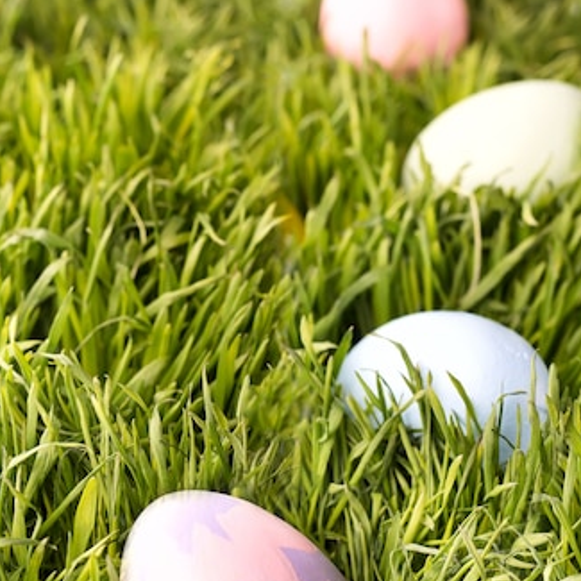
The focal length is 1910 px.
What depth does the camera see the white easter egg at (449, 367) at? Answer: ~44.6 centimetres
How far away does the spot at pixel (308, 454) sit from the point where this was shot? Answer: ~43.8 centimetres
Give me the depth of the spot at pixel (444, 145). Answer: ~53.7 centimetres
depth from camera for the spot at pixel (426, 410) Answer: ~43.7 centimetres
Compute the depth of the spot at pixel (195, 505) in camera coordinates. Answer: ~39.7 centimetres
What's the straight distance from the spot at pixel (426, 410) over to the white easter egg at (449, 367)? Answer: ~1.5 centimetres
